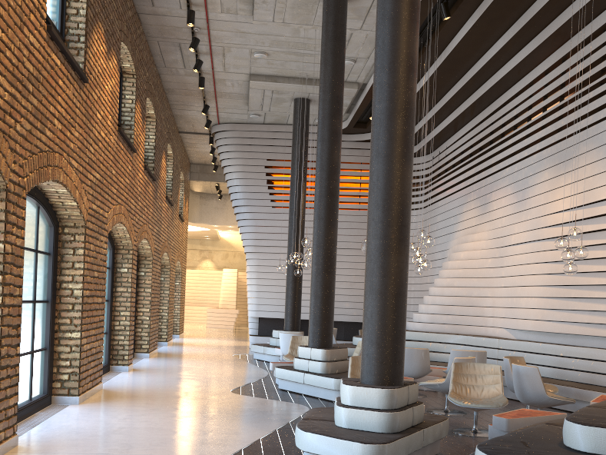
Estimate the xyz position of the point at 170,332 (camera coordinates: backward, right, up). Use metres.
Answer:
(-19.30, -3.82, -3.01)

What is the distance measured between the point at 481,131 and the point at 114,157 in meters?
7.58

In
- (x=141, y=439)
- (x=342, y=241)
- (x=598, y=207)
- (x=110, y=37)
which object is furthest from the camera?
(x=342, y=241)

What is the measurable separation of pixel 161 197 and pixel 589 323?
10354mm

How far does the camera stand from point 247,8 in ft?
38.1

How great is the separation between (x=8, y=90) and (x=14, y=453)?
2.98 m

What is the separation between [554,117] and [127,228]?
23.1 ft

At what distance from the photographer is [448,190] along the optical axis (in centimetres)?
1562

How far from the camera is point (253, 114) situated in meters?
17.8

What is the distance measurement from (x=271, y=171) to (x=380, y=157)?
515 inches

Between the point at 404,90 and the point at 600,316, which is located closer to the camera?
the point at 404,90

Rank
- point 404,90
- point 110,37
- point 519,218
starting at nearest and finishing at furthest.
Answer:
point 404,90 → point 110,37 → point 519,218

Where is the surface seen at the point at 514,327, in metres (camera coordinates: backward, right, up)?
(-11.24, 3.56, -1.68)

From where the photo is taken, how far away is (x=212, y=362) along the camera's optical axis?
47.1 feet

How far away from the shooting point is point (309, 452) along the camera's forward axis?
5.24m

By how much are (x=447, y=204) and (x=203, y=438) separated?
10398 mm

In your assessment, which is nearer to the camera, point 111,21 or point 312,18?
point 111,21

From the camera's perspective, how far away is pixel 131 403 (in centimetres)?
846

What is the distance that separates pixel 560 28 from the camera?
32.6 ft

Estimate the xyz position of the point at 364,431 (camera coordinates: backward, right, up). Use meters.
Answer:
(-5.35, 0.50, -1.65)

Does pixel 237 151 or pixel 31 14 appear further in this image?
pixel 237 151

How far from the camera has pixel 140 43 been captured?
12.5 m

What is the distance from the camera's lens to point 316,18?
11523mm
